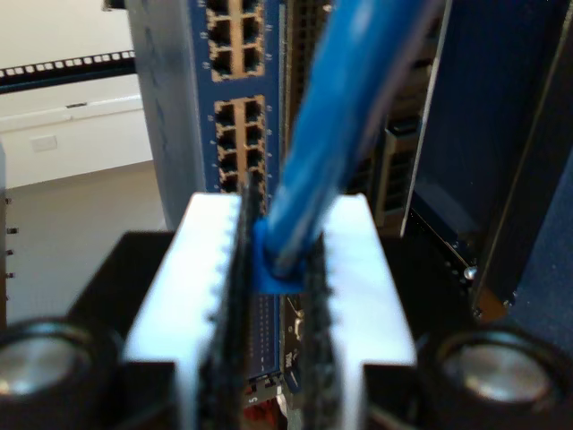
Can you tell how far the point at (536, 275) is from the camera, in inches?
17.4 in
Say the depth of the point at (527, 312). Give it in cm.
46.4 cm
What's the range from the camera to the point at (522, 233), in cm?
43.6 cm
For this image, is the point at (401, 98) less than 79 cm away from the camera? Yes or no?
Yes
